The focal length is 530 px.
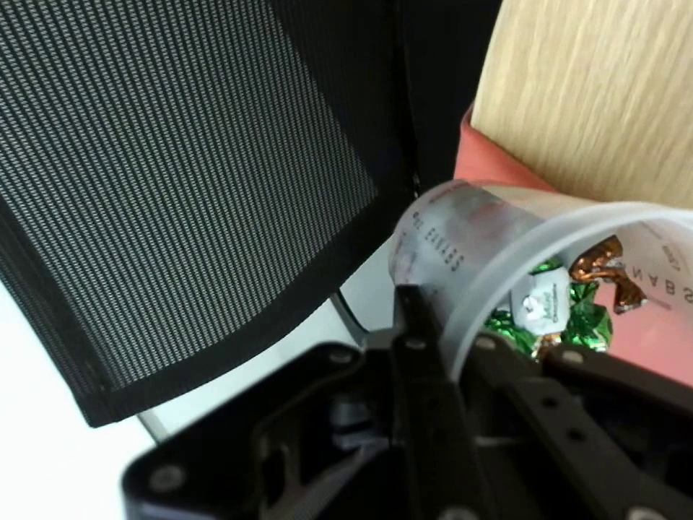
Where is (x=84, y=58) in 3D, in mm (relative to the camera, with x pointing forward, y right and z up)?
(411, -207, 159)

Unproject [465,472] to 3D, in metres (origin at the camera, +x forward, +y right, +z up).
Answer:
(0.078, 0.017, -0.031)

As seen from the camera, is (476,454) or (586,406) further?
(586,406)

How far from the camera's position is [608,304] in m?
0.193

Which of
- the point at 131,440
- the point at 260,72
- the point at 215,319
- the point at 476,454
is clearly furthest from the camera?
the point at 131,440

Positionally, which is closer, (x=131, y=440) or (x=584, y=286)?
(x=584, y=286)

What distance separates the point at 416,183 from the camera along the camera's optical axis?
69.6 cm

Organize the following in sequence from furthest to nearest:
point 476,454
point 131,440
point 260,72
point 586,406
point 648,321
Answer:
point 131,440, point 260,72, point 648,321, point 586,406, point 476,454

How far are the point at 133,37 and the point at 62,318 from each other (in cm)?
29.2

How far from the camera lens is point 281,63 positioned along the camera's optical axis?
511 mm

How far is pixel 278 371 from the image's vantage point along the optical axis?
0.377 ft

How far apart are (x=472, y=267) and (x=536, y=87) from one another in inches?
5.01

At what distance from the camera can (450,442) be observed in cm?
8.7

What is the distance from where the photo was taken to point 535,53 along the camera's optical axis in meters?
0.225

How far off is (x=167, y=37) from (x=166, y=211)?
16.1 cm

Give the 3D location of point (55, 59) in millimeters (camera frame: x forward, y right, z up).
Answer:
(402, -226, 156)

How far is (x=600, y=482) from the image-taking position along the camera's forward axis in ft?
0.251

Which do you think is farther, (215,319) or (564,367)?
(215,319)

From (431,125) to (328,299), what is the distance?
260 mm

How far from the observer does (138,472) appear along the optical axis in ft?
0.276

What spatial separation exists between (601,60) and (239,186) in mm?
388

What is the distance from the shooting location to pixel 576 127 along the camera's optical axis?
232mm

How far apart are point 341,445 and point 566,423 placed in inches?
2.02
